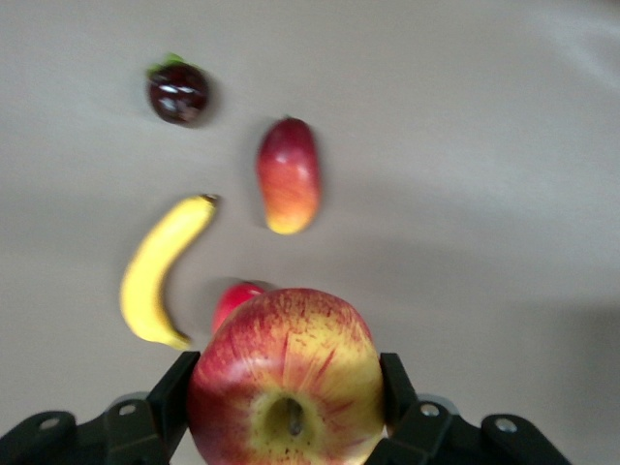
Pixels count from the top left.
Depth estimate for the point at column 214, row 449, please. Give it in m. 0.125m
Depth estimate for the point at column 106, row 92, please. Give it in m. 0.398m
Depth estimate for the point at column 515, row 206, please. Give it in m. 0.465m
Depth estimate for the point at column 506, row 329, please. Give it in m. 0.499m
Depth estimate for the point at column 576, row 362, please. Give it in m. 0.521m
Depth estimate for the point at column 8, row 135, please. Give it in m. 0.398m
